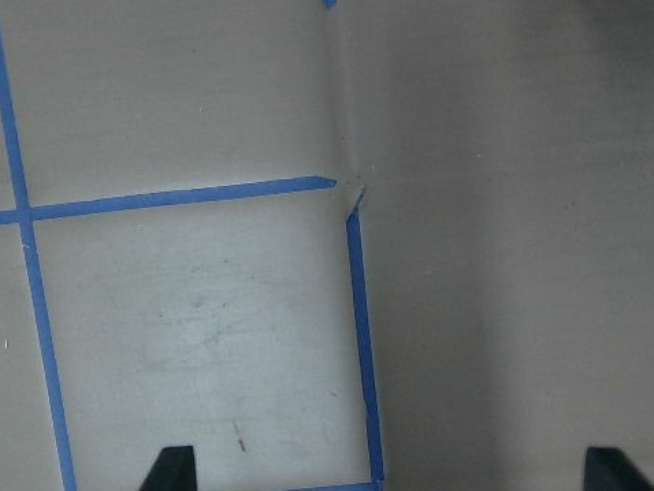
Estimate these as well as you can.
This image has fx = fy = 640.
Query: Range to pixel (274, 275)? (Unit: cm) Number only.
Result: 46.8
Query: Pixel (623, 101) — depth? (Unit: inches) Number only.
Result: 17.6
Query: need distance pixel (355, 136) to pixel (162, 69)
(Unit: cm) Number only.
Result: 14.3
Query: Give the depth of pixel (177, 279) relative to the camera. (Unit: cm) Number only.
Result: 47.0
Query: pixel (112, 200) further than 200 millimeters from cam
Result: yes
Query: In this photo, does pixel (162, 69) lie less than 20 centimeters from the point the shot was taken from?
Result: no
